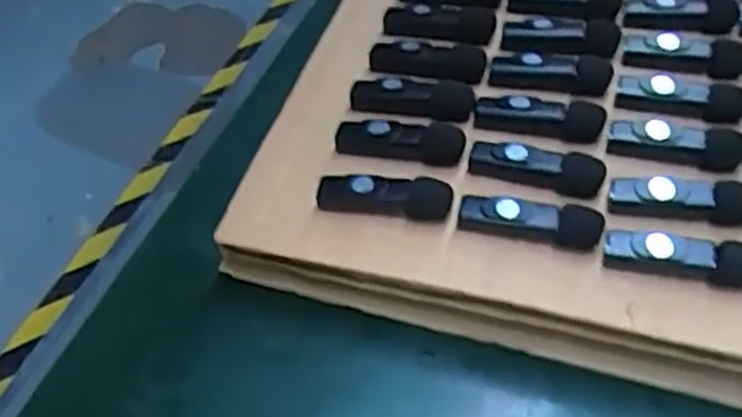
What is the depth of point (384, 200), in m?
0.352
